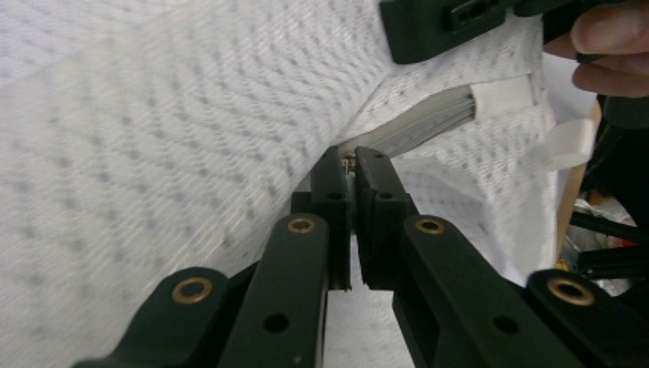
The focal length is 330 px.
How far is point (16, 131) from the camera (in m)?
0.092
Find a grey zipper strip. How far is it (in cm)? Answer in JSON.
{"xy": [417, 128], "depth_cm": 14.9}
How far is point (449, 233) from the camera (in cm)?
7.2
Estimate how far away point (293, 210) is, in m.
0.092
